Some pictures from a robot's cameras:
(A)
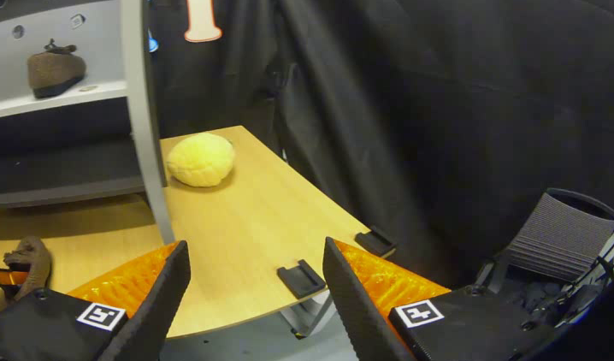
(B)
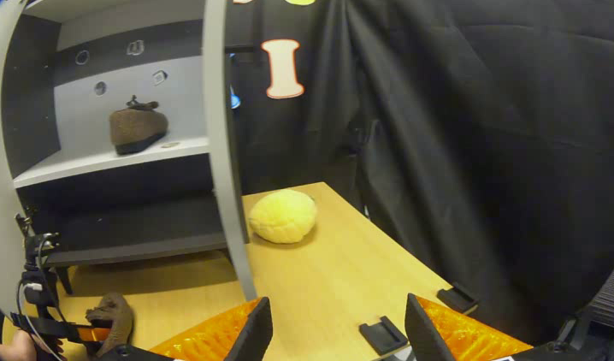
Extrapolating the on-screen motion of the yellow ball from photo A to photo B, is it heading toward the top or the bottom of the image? the bottom
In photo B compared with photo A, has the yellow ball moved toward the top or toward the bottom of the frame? toward the bottom
